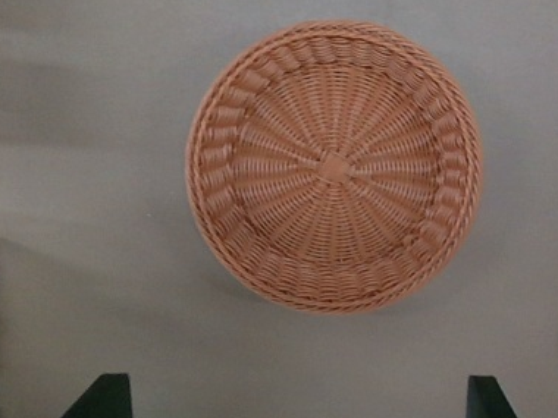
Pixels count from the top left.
Query: Depth reading at the surface at <488, 169> (centimetres)?
Result: The camera is 59.7 centimetres from the surface at <488, 169>.
Query: What's the depth to the surface at <171, 109> (centimetres)?
Result: Close to 61.8 centimetres.
Query: what depth is the surface at <19, 62> at
(Unit: centimetres)
Result: I'd estimate 62.5 centimetres.
Query: So is the surface at <223, 308> further from the camera than 100 centimetres, would you say? (Y/N)
Result: N.
Query: If I'm looking through this camera, how far away is the surface at <219, 24> (centimetres)?
Result: Depth: 59.7 centimetres.
